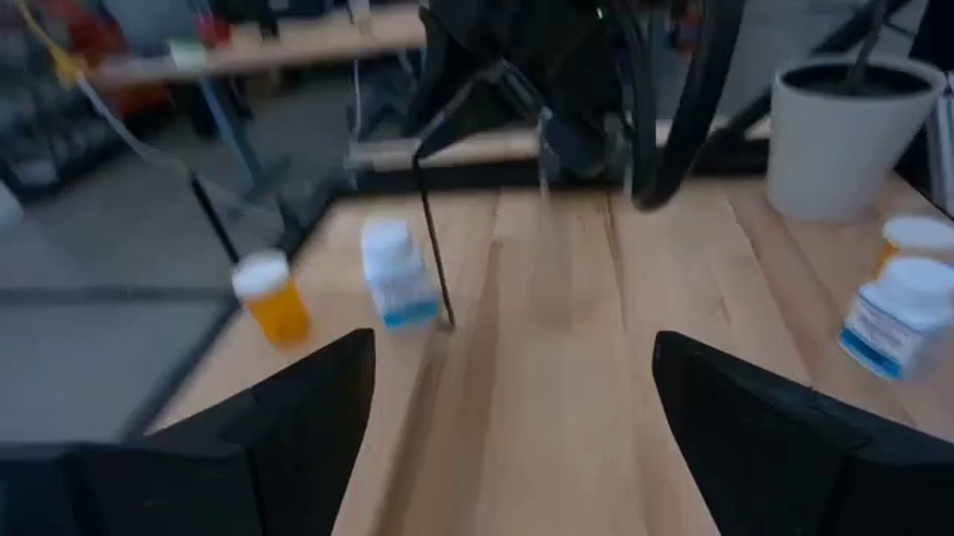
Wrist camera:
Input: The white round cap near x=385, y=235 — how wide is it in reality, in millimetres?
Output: Roughly 39 mm
